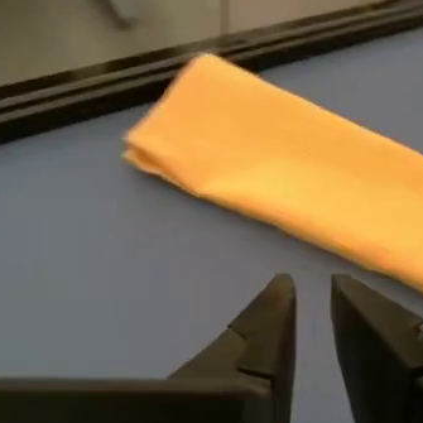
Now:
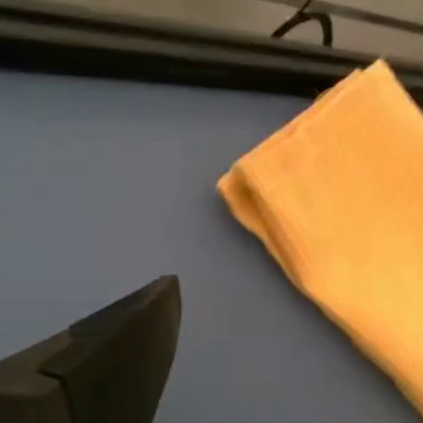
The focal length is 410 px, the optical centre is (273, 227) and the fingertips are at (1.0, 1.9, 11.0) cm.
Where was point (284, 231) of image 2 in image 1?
[174, 167]
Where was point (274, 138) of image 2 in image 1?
[144, 118]
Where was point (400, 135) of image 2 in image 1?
[239, 91]
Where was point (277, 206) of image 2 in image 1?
[162, 154]
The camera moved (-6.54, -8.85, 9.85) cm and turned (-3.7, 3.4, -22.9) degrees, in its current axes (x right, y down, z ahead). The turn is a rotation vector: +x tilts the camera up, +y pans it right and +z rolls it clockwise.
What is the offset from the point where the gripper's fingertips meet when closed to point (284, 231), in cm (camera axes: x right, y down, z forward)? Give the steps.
Same point in image 1: (174, 167)
Lens distortion: small
Without the rotation = (174, 167) rotated by (3.7, -3.4, 22.9) degrees = (184, 99)
Disparity in y = 99 - 231 = -132 px
Pixels from centre = 99 - 227 = -128 px
Depth = (focal length * move down - pixels from centre * move ahead) / disparity = (410 * (-8.85) - (-128) * 9.85) / (-132) = (-3628.5 - (-1260.8)) / (-132) = -2367.7 / (-132) = 17.9 cm
Right of the camera = (x - centre x) * depth / focal length = (284 - 273) * 17.9 / 410 = 0.5 cm
Down from the camera = (y - centre y) * depth / focal length = (231 - 227) * 17.9 / 410 = 0.2 cm
Offset = (right, down, depth) - fingertips = (0.5, 0.2, 17.9) - (1.0, 1.9, 11.0) = (-0.5, -1.7, 6.9) cm
Between the fingers? no
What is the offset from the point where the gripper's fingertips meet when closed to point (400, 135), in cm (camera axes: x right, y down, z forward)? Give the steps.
Same point in image 1: (239, 91)
Lens distortion: small
Without the rotation = (239, 91) rotated by (3.7, -3.4, 22.9) degrees = (277, 54)
Disparity in x = 277 - 400 = -123 px
Pixels from centre = 277 - 273 = 4 px
Depth = (focal length * move right - pixels from centre * move ahead) / disparity = (410 * (-6.54) - 4 * 9.85) / (-123) = (-2681.4 - 39.4) / (-123) = -2720.8 / (-123) = 22.1 cm
Right of the camera = (x - centre x) * depth / focal length = (400 - 273) * 22.1 / 410 = 6.8 cm
Down from the camera = (y - centre y) * depth / focal length = (135 - 227) * 22.1 / 410 = -5.0 cm
Offset = (right, down, depth) - fingertips = (6.8, -5.0, 22.1) - (1.0, 1.9, 11.0) = (5.8, -6.9, 11.1) cm
Between the fingers? no
